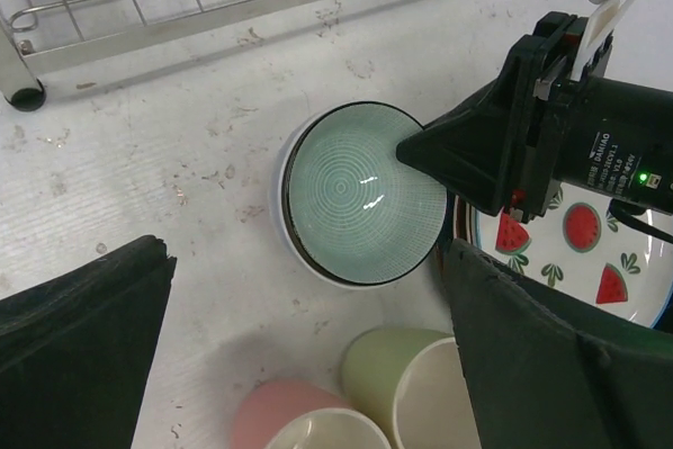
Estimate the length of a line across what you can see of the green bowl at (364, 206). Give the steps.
Physical size ≈ 11.1 cm
Edge pixels: (327, 112), (392, 280)
Apparent size = √((392 − 327)² + (280 − 112)²) = 180 px
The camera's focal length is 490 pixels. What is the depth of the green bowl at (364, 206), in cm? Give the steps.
Depth = focal length × physical size ÷ apparent size = 490 × 11.1 ÷ 180 = 30.2 cm
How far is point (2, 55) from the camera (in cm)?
24.4
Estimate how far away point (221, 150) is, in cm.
35.2
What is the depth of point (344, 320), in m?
0.369
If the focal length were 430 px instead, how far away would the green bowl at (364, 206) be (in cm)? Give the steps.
Depth = focal length × physical size ÷ apparent size = 430 × 11.1 ÷ 180 = 26.5 cm
